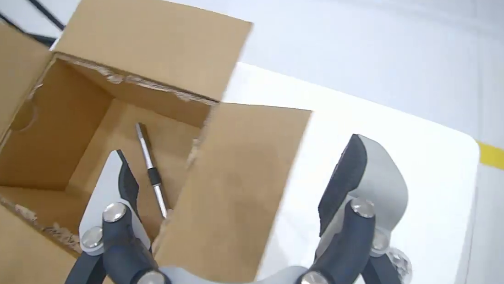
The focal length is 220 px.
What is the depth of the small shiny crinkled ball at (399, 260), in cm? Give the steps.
True size ≈ 5.5 cm
Edges: (393, 247), (410, 281)
Size in the image = √((410 - 393)² + (281 - 247)²) = 38 px
Distance = focal length · true size / size in the image = 220 · 5.5 / 38 = 31.8 cm
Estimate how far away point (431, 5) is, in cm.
117.8
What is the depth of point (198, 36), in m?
0.302
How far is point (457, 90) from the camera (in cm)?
101.5
